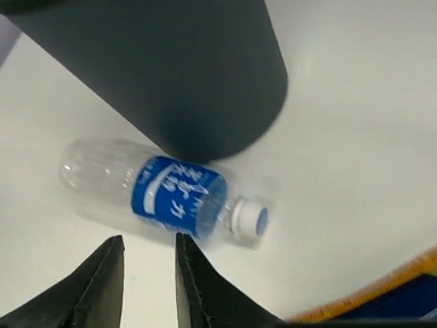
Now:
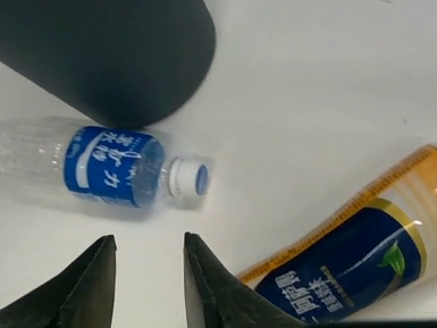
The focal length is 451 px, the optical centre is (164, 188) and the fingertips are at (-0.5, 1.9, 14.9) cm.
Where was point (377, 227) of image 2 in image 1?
[435, 294]
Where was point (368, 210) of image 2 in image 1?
[427, 277]
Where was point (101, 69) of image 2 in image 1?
[182, 108]
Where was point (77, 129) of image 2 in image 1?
[149, 158]
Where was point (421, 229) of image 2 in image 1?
out of view
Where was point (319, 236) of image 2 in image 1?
[377, 294]
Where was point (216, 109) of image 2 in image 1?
[281, 155]
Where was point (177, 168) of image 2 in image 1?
[241, 207]
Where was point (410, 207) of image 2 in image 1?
out of view
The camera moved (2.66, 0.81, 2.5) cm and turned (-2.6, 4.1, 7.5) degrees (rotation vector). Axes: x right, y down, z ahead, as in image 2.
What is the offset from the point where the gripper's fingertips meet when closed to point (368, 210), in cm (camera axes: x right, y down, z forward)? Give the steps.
Same point in image 1: (427, 277)
Lens distortion: small, but the shift is too small to rely on once the turn is undone
Estimated depth: about 25.0 cm
Right of the camera = (x - centre x) * depth / focal length = (368 - 164) * 25.0 / 451 = 11.3 cm
Down from the camera = (y - centre y) * depth / focal length = (210 - 188) * 25.0 / 451 = 1.2 cm
From the fingertips = (right, down, depth) - fingertips = (11.3, 1.2, 25.0) - (-0.5, 1.9, 14.9) = (11.8, -0.7, 10.1) cm
Would closing now pinch that exact spot? no
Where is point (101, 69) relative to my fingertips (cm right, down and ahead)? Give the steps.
Same point in image 1: (182, 108)
Lens distortion: small
Without the rotation = (182, 108) rotated by (2.6, -4.1, -7.5) degrees = (138, 87)
Disparity in x = 138 - 101 = 37 px
Pixels from centre = 138 - 164 = -26 px
Depth = (focal length * move right - pixels from centre * move ahead) / disparity = (451 * 2.66 - (-26) * 2.5) / 37 = (1199.66 - (-65)) / 37 = 1264.66 / 37 = 34.2 cm
Right of the camera = (x - centre x) * depth / focal length = (101 - 164) * 34.2 / 451 = -4.8 cm
Down from the camera = (y - centre y) * depth / focal length = (69 - 188) * 34.2 / 451 = -9.0 cm
From the fingertips = (right, down, depth) - fingertips = (-4.8, -9.0, 34.2) - (-0.5, 1.9, 14.9) = (-4.3, -10.9, 19.3) cm
Would closing now pinch that exact spot? no
